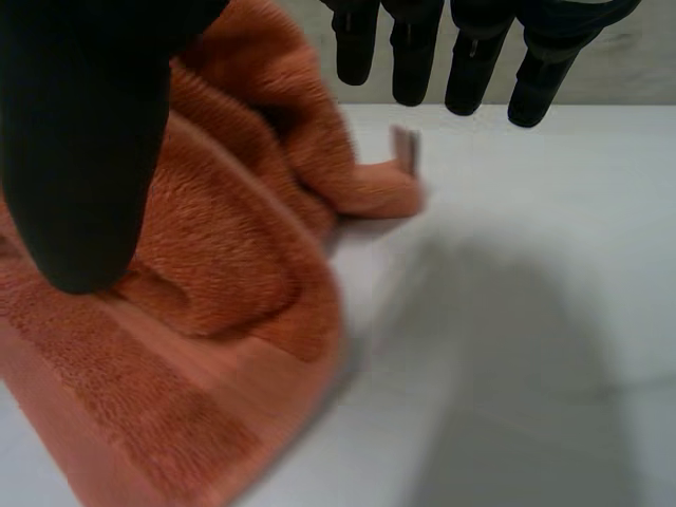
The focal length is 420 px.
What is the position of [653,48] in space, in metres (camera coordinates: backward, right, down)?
(-0.476, 0.368, -0.233)

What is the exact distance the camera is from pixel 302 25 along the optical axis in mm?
684

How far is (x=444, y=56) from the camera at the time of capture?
0.595 m

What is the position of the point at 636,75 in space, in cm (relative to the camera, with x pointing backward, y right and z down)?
(-49.5, 36.3, -21.0)

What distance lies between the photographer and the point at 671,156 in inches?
12.51

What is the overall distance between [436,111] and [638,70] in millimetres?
237

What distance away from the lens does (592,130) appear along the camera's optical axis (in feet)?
1.336

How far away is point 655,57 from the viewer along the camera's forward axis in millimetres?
480

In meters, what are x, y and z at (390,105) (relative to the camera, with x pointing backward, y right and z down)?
(-0.658, 0.088, -0.230)

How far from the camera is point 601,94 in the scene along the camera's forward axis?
20.49 inches

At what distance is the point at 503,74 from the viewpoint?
1.861 feet

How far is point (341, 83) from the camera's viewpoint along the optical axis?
0.697 meters

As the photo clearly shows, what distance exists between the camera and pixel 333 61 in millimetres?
686
